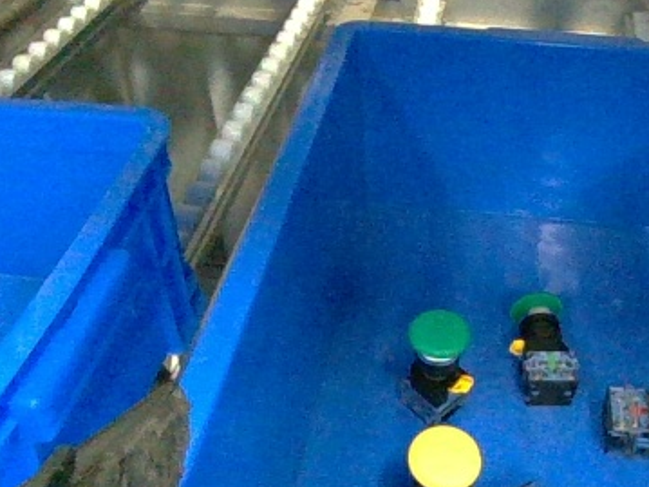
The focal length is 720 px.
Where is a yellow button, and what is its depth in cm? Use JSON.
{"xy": [443, 457], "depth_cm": 41.0}
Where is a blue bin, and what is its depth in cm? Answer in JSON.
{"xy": [17, 290], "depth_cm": 56.4}
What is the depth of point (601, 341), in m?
0.560
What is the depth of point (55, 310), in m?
0.337
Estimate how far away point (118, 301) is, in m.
0.386
